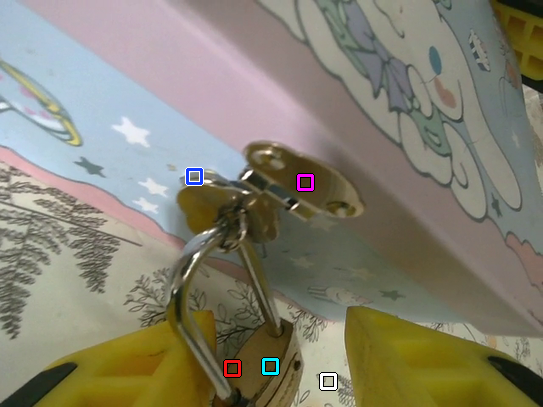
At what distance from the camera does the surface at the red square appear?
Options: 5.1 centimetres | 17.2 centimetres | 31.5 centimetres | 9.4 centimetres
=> 9.4 centimetres
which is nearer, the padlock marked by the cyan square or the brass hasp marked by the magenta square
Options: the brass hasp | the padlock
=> the brass hasp
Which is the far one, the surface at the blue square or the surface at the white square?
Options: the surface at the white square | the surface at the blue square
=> the surface at the white square
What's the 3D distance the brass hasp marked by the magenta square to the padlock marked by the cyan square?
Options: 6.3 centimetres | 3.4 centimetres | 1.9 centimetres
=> 6.3 centimetres
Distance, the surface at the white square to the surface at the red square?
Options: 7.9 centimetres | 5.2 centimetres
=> 5.2 centimetres
